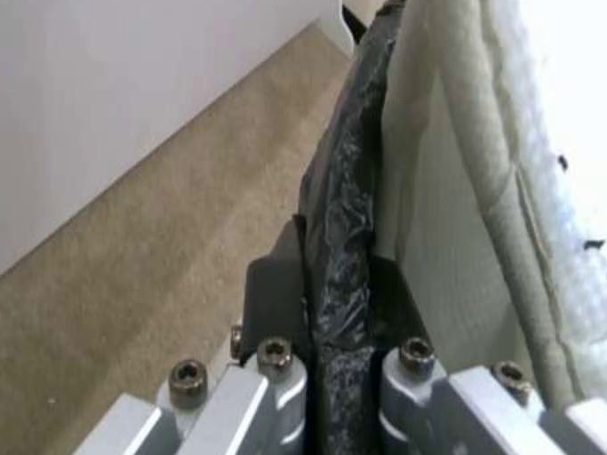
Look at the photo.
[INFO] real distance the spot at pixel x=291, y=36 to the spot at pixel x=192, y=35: 57 centimeters
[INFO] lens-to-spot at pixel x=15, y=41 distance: 32 centimeters
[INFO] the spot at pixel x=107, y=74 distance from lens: 45 centimeters
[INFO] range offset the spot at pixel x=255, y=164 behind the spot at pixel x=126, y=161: 20 centimeters
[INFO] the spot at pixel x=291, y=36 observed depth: 112 centimeters
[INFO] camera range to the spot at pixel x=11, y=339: 44 centimeters
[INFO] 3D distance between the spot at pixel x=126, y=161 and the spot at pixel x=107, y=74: 17 centimeters
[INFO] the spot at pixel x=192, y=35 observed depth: 59 centimeters
